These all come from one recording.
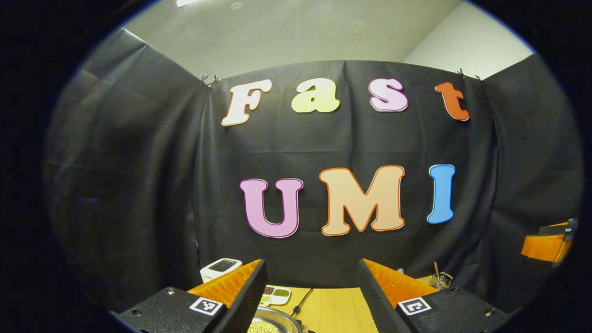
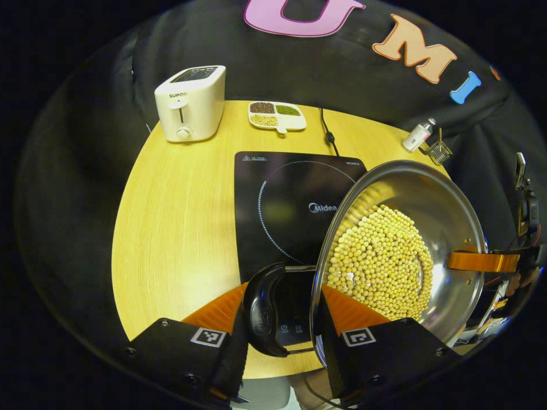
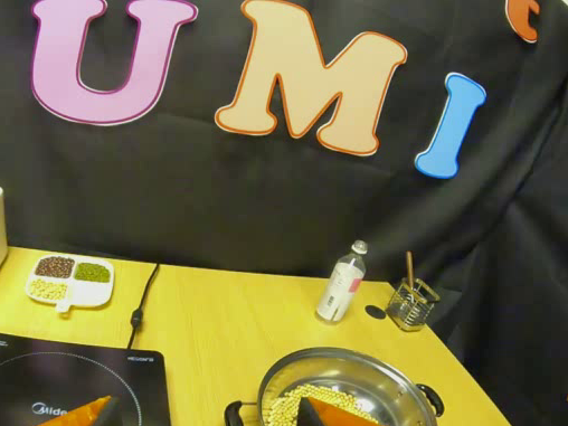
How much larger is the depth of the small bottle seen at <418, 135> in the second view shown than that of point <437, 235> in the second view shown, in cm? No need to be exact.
15 centimeters.
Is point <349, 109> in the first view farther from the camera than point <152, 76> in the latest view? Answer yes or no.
Yes.
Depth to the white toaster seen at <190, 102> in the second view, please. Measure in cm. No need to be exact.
18 centimeters.
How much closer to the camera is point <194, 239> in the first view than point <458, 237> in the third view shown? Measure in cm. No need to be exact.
21 centimeters.
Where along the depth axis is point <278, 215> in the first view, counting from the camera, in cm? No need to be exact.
69 centimeters.
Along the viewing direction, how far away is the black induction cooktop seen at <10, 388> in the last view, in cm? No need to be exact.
25 centimeters.
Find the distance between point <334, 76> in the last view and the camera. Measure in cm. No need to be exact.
62 centimeters.
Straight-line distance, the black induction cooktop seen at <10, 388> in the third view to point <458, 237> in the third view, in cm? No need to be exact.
112 centimeters.
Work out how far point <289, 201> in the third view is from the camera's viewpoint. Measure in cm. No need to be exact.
72 centimeters.
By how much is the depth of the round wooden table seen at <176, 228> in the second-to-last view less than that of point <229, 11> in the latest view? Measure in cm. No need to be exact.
33 centimeters.
